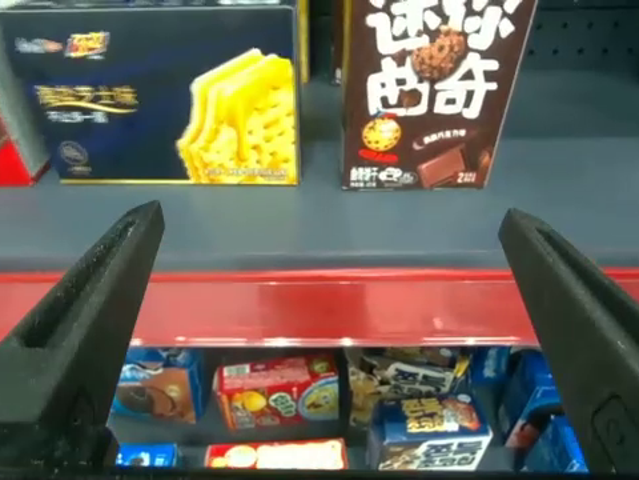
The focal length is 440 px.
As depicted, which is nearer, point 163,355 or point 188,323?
point 188,323

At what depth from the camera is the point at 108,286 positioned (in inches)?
3.56

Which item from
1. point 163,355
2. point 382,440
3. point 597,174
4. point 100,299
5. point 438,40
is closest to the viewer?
point 100,299

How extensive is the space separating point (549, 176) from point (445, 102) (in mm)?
108

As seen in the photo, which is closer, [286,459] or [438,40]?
[438,40]

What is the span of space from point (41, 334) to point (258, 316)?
0.146m

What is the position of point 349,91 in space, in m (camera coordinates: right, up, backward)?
(0.015, 0.077, -0.229)

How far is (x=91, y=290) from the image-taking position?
0.090 m

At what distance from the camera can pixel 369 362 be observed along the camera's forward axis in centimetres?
49.6

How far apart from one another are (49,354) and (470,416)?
0.428 metres

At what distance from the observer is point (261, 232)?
240 mm

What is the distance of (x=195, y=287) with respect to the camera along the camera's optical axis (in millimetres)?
217

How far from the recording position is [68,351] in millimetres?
74

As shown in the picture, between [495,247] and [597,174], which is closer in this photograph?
[495,247]

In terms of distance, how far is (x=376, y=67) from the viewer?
221mm

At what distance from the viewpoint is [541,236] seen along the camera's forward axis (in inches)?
4.49

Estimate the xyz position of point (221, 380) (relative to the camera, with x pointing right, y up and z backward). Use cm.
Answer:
(-12.1, -17.4, -53.4)

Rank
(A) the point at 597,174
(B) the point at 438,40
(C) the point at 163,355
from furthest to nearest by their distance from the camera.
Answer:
(C) the point at 163,355
(A) the point at 597,174
(B) the point at 438,40

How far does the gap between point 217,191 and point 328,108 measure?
14.5cm

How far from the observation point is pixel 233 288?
21.7 centimetres

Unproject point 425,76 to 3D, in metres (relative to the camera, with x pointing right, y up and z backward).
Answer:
(0.053, 0.083, -0.225)

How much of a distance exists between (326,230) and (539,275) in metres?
0.143

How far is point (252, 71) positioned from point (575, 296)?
0.190 meters
